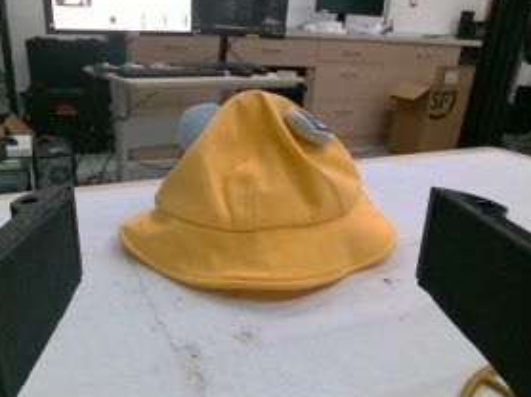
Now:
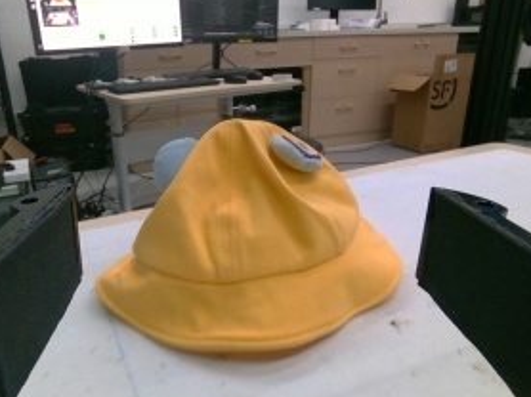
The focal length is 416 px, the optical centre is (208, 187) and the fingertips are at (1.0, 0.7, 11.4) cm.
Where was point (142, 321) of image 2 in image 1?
[161, 263]
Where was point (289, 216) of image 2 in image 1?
[300, 178]
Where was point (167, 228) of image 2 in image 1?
[189, 179]
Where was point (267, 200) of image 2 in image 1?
[280, 163]
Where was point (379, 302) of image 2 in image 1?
[375, 262]
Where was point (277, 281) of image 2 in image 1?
[287, 233]
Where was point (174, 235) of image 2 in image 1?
[196, 186]
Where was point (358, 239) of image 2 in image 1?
[359, 207]
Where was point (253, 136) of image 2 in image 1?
[271, 106]
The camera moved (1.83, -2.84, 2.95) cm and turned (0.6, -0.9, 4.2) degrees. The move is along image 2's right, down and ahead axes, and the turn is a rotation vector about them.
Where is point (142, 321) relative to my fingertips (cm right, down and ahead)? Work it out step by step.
Same point in image 1: (161, 263)
Lens distortion: small
Corrected for the turn = (161, 263) rotated by (-0.6, 0.9, -4.2) degrees = (173, 270)
Shift in y = 270 − 321 = -51 px
Pixels from centre = 270 − 187 = 83 px
Depth = (focal length × move down − pixels from centre × move ahead) / shift = (416 × (-2.84) − 83 × 2.95) / (-51) = (-1181.44 − 244.85) / (-51) = -1426.29 / (-51) = 28.0 cm
Right of the camera = (x − centre x) × depth / focal length = (142 − 208) × 28.0 / 416 = -4.4 cm
Down from the camera = (y − centre y) × depth / focal length = (321 − 187) × 28.0 / 416 = 9.0 cm
Offset = (right, down, depth) − fingertips = (-4.4, 9.0, 28.0) − (1.0, 0.7, 11.4) = (-5.4, 8.3, 16.6) cm
Would the fingertips close on that exact spot? no
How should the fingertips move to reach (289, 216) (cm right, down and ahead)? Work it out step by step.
Same point in image 1: (300, 178)
Lens distortion: small
Corrected for the turn = (300, 178) rotated by (-0.6, 0.9, -4.2) degrees = (306, 175)
Shift in y = 175 − 216 = -41 px
Pixels from centre = 175 − 187 = -12 px
Depth = (focal length × move down − pixels from centre × move ahead) / shift = (416 × (-2.84) − (-12) × 2.95) / (-41) = (-1181.44 − (-35.4)) / (-41) = -1146.04 / (-41) = 28.0 cm
Right of the camera = (x − centre x) × depth / focal length = (289 − 208) × 28.0 / 416 = 5.5 cm
Down from the camera = (y − centre y) × depth / focal length = (216 − 187) × 28.0 / 416 = 2.0 cm
Offset = (right, down, depth) − fingertips = (5.5, 2.0, 28.0) − (1.0, 0.7, 11.4) = (4.5, 1.3, 16.6) cm
Would the fingertips close on that exact spot? no
